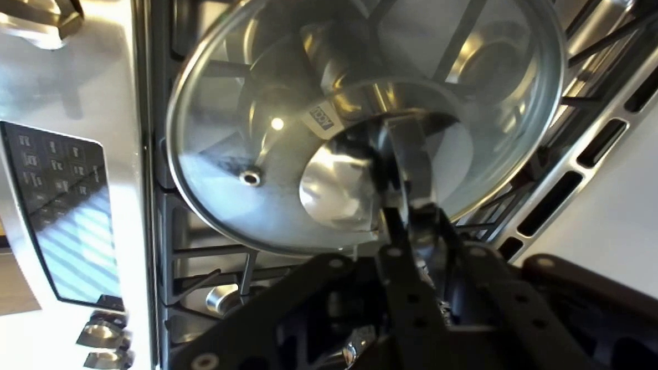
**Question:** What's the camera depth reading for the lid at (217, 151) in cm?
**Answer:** 17.8 cm.

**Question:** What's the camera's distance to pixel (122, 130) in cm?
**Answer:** 35.4 cm.

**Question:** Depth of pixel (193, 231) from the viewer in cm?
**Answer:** 46.6 cm.

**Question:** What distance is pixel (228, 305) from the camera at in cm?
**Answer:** 64.1 cm.

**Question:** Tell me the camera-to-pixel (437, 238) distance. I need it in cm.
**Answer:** 14.9 cm.

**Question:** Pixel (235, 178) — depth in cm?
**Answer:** 18.7 cm.

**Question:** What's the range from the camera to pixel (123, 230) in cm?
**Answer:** 44.3 cm.

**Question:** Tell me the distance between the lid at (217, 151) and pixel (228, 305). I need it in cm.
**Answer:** 51.8 cm.

